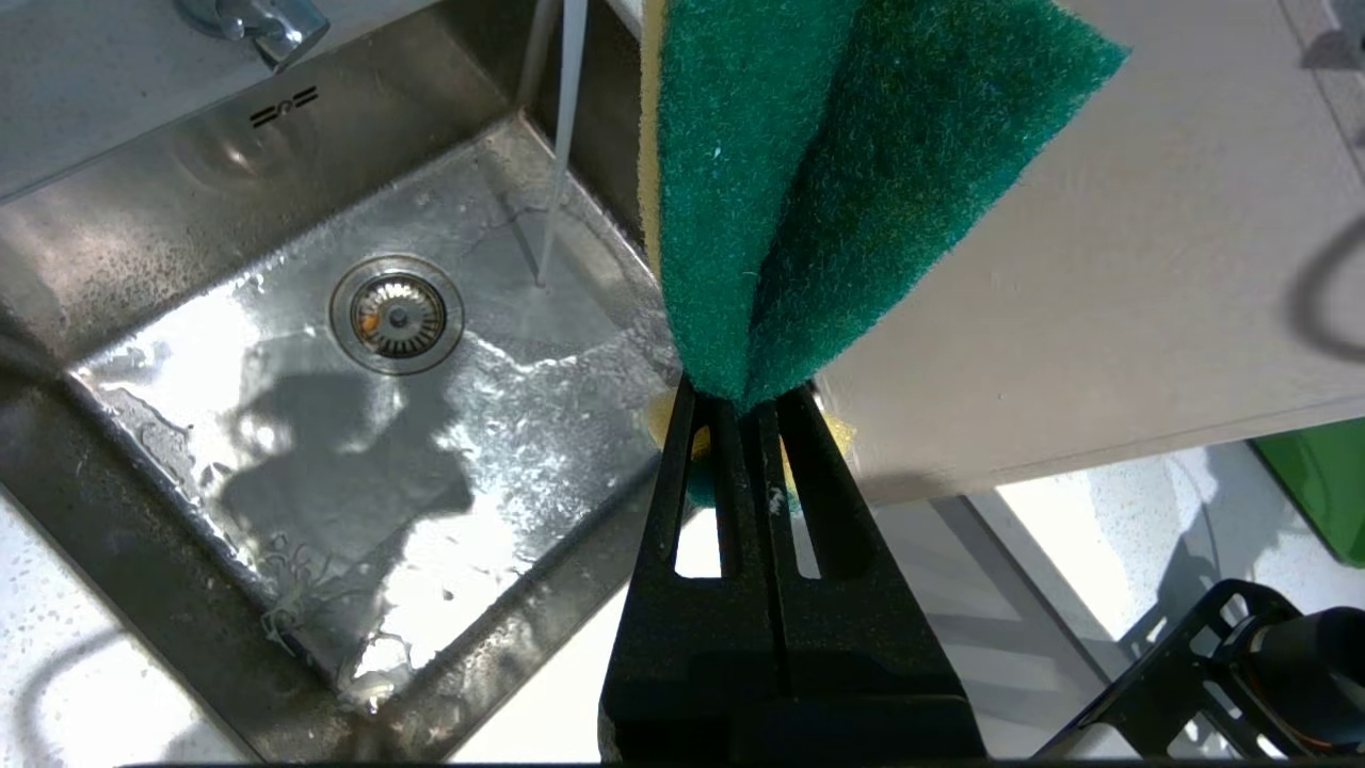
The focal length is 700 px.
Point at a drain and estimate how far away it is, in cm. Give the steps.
Pixel: (396, 300)
Edge pixels: (331, 315), (462, 315)
Apparent span = 462 - 331 = 131 px
True span ≈ 11.3 cm
Depth = focal length × true span / apparent span = 700 × 11.3 / 131 = 60.4 cm
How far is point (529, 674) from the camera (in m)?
0.39
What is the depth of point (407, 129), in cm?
60.3
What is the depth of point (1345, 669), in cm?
48.5
